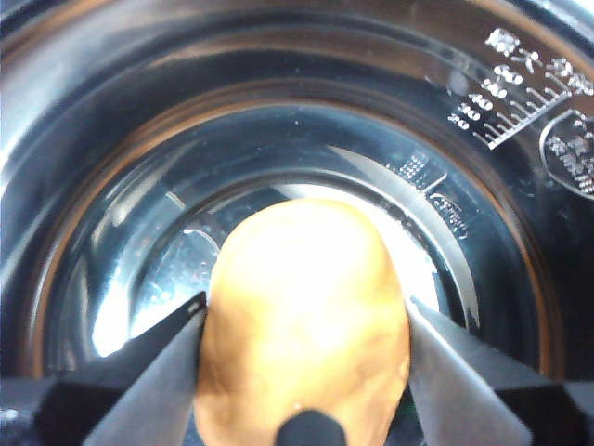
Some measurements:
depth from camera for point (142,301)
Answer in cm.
16.9cm
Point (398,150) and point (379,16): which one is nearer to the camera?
point (379,16)
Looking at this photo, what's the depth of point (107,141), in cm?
13.4cm
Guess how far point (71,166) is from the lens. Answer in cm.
13.1cm
